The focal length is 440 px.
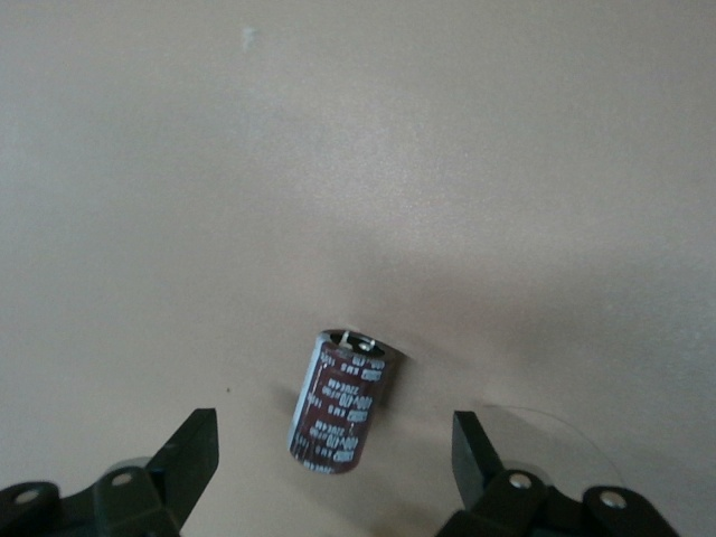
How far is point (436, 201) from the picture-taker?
16.6 centimetres

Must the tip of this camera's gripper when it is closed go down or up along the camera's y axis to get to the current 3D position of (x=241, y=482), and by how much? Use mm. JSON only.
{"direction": "down", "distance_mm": 34}

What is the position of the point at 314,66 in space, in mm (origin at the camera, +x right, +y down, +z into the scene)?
(-19, -84, 175)

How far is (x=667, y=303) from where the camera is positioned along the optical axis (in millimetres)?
147

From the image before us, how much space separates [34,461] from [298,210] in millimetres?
203

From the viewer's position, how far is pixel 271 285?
187mm

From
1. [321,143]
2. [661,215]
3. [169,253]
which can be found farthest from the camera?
[169,253]

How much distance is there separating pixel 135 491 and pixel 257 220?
0.11 m

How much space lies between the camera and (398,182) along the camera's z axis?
16.9 cm

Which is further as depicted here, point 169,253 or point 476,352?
point 169,253

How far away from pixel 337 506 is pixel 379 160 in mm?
147

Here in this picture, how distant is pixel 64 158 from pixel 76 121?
0.063 ft

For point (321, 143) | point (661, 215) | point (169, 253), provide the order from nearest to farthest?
point (661, 215), point (321, 143), point (169, 253)

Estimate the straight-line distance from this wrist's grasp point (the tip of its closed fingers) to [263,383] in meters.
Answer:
0.04

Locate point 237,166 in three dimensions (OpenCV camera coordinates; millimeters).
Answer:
(-54, -46, 187)

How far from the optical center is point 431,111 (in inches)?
6.45

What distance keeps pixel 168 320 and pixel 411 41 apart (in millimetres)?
160

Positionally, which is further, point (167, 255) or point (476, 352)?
point (167, 255)

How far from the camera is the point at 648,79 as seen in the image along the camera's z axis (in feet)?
0.47

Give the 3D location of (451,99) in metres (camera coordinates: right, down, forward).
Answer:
(0.034, -0.065, 0.161)

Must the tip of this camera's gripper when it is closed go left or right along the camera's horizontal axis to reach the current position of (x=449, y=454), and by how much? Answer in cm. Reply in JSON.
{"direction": "right", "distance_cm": 4.5}

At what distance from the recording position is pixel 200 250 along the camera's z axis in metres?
0.20

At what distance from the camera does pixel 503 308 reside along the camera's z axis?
0.530ft

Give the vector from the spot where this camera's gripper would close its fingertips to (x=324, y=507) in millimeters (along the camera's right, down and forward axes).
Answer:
(-6, 40, 24)

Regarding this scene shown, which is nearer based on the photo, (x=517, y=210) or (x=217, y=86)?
(x=517, y=210)

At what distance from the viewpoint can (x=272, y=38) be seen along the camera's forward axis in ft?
0.59

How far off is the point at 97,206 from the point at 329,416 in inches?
6.05
